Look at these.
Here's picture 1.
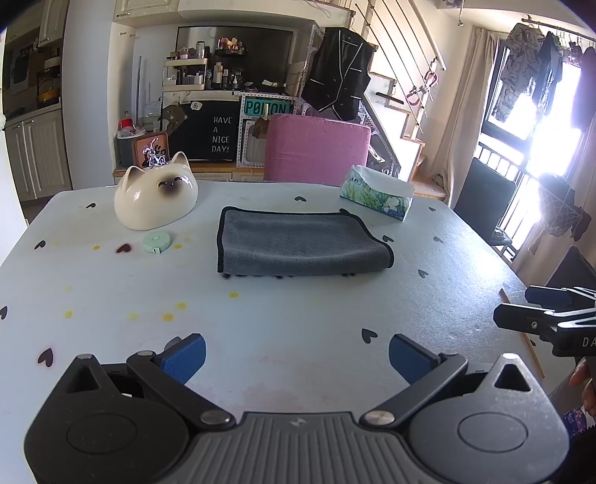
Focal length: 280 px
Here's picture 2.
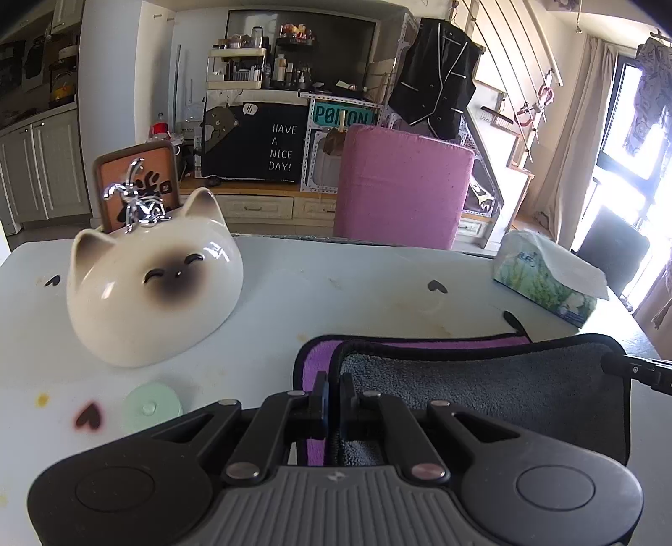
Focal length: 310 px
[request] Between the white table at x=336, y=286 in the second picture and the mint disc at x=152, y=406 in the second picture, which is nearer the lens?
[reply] the mint disc
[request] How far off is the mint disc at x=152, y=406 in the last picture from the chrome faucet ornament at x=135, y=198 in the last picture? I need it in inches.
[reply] about 6.2 inches
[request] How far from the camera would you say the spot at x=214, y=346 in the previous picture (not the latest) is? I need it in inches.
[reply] about 12.3 inches
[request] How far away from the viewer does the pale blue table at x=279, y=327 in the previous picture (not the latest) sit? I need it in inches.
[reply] about 13.9 inches
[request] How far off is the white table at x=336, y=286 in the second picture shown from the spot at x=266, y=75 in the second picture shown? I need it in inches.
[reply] about 65.6 inches
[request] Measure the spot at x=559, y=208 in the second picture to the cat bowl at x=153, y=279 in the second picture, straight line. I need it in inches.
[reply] about 115.7 inches
